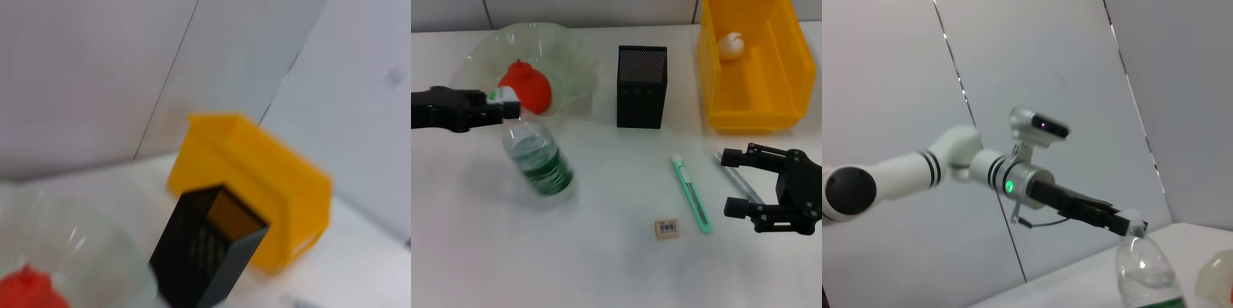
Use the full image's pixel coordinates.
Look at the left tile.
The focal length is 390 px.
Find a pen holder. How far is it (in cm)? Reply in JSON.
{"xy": [206, 253], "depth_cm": 35.8}
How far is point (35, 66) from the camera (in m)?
0.390
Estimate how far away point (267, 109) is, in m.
0.898
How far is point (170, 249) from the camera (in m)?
0.383
